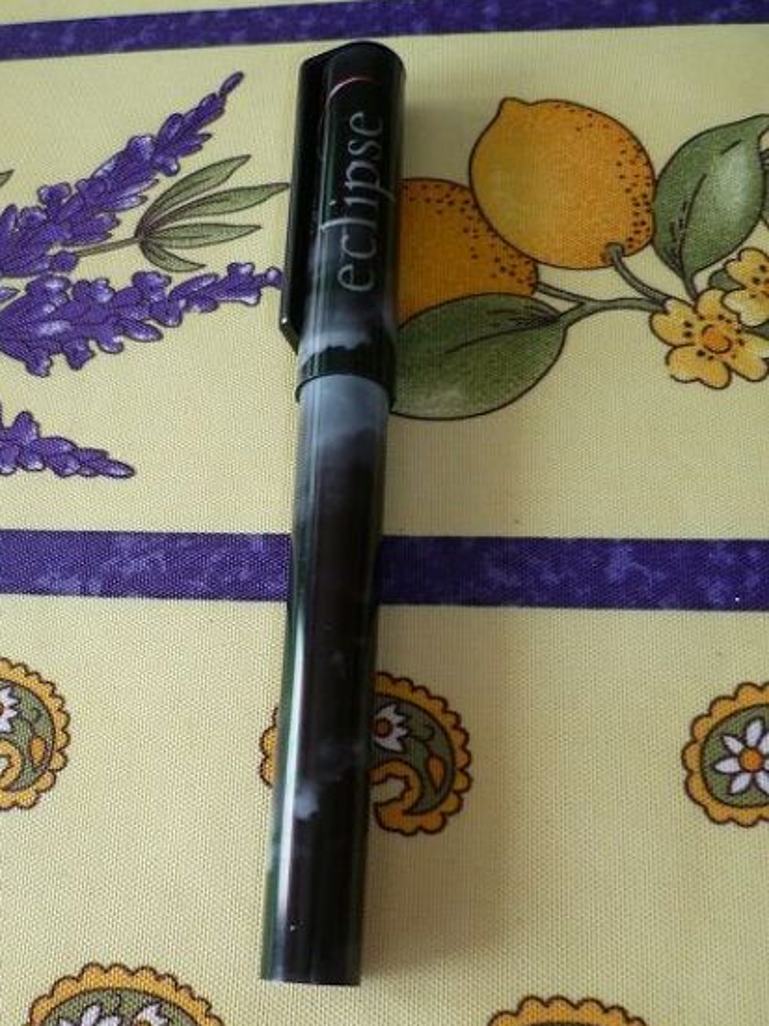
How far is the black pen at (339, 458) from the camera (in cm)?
13.2
